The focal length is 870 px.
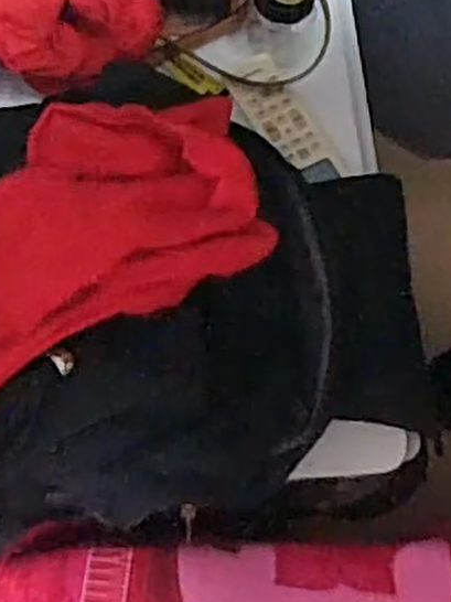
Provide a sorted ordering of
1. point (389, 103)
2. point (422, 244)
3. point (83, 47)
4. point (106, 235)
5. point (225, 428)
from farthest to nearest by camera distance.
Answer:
point (422, 244) → point (389, 103) → point (83, 47) → point (225, 428) → point (106, 235)

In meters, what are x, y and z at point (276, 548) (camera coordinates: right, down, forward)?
(0.031, 0.152, 0.562)

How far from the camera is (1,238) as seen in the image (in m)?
0.446

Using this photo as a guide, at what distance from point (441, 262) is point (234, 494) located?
29.08 inches

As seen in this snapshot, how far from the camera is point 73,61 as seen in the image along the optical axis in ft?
2.050

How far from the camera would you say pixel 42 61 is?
61.7 cm

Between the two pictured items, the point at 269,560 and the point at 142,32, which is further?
the point at 142,32

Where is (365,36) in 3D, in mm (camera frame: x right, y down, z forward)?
(135, -254, 828)

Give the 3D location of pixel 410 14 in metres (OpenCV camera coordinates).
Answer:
(0.171, -0.263, 0.791)

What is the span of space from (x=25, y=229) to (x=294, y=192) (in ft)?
0.771

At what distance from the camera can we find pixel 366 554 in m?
0.565

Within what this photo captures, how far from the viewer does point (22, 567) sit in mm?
543

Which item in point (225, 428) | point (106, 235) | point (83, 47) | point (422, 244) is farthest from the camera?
point (422, 244)

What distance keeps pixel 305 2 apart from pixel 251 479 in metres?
0.348

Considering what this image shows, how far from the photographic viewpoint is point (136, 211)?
1.517 feet

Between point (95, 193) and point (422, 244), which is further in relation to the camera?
point (422, 244)

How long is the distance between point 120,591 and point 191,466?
9.5 centimetres

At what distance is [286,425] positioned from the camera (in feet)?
1.788

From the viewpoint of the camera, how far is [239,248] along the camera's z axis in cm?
50.5

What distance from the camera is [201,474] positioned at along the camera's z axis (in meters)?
0.501

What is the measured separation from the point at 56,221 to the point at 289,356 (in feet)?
0.630

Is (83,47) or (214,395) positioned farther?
(83,47)

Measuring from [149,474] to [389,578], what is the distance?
172 mm
